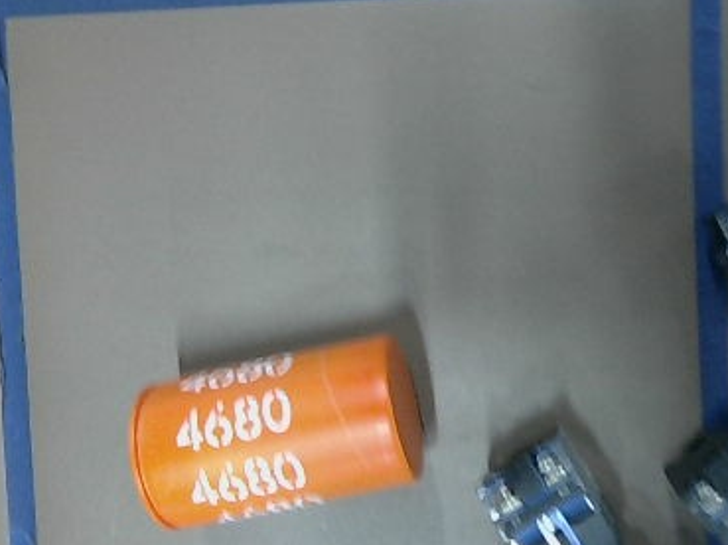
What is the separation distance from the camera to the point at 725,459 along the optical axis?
0.261 m

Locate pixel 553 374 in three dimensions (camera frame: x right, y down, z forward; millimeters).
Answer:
(62, 33, 294)

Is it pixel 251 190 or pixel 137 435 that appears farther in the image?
pixel 251 190

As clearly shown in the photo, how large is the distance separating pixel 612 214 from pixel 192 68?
14.6 centimetres

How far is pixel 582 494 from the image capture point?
0.261 meters

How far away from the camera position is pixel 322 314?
1.006ft

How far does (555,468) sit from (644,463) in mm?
41

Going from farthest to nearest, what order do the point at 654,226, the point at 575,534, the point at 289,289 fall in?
the point at 289,289
the point at 654,226
the point at 575,534

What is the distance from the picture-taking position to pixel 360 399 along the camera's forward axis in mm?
261

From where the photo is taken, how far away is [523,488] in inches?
10.54

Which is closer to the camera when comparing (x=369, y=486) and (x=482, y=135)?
(x=369, y=486)

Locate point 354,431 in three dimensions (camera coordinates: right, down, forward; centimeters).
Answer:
(-0.3, 4.5, 26.0)

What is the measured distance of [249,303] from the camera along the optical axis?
31.1 cm

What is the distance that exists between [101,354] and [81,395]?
0.63 inches

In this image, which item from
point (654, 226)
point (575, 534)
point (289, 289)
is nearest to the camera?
point (575, 534)

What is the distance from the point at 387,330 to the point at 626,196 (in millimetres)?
89

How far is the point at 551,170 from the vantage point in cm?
29.1

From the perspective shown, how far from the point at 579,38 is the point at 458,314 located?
97 mm

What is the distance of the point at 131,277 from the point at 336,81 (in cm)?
9.5

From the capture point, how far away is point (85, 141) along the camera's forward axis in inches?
12.53

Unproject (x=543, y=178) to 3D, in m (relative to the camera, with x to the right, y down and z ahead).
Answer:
(0.058, -0.030, 0.292)

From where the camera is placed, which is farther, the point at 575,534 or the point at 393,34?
the point at 393,34

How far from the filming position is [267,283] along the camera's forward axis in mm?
309
